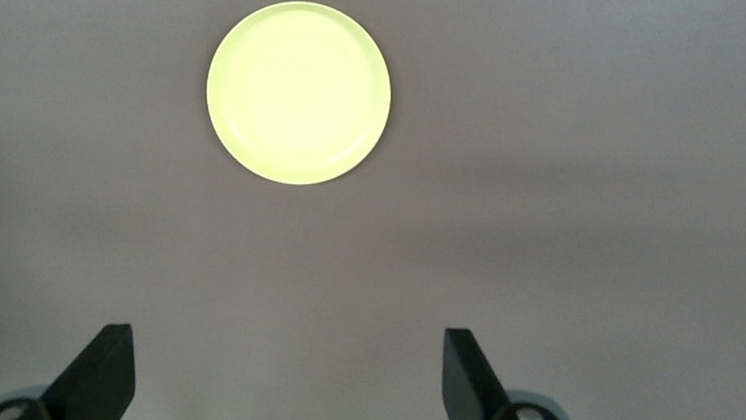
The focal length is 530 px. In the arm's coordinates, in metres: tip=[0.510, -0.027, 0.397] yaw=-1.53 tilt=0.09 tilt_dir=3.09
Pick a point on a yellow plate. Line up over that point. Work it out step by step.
Yellow plate: pixel (298, 93)
Going straight down, the gripper lands at: (318, 126)
Error right in the image ≈ -0.020 m
Error up in the image ≈ 0.035 m
Image right, in the arm's axes = (cos(yaw), sin(yaw)) = (cos(-1.53), sin(-1.53)) = (0.041, -0.999)
Image up, in the arm's axes = (-sin(yaw), cos(yaw)) = (0.999, 0.041)
Move = error right · image right + error up · image up = -0.020 · (0.041, -0.999) + 0.035 · (0.999, 0.041) = (0.034, 0.021) m
Target = tip + move = (0.510, -0.027) + (0.034, 0.021) = (0.544, -0.006) m
Length of the move = √(0.034² + 0.021²) = 0.040 m
Already lined up (within 0.02 m)? 0.040 ≥ 0.02, so no
